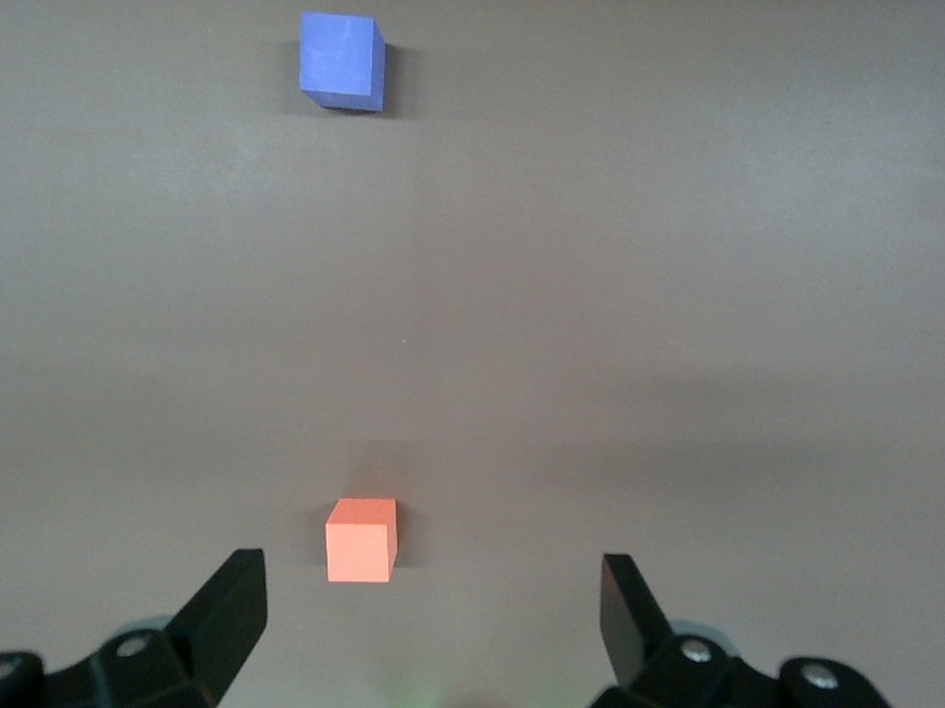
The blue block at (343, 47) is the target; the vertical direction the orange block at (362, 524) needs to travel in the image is up.
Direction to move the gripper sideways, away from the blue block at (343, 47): right.
